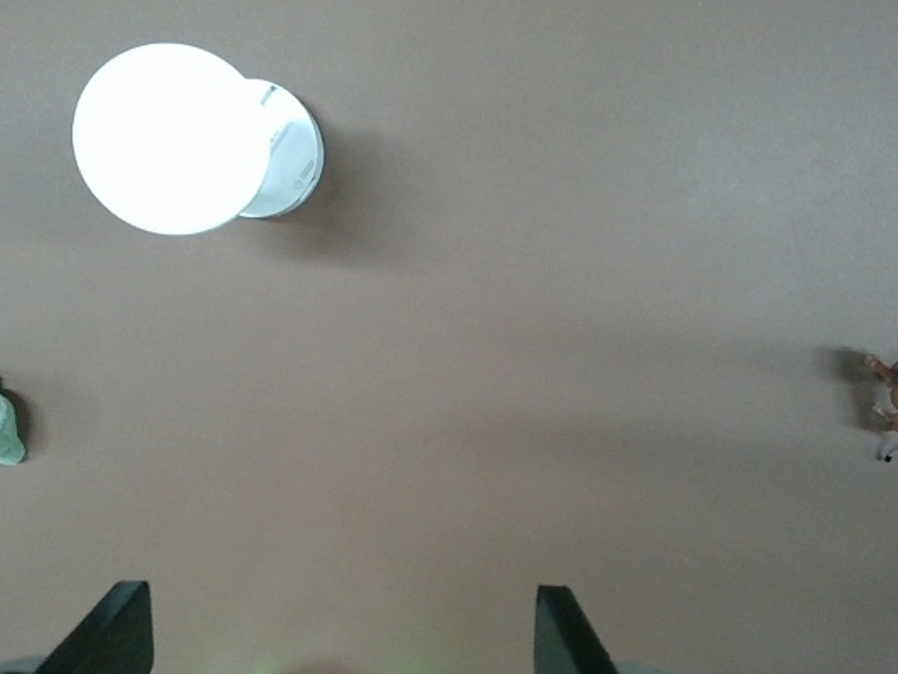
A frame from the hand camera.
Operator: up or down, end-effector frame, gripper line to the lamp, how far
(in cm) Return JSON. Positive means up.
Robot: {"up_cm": 18.1}
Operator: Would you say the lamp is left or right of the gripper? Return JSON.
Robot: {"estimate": "left"}
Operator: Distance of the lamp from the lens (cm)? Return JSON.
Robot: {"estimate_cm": 39.3}
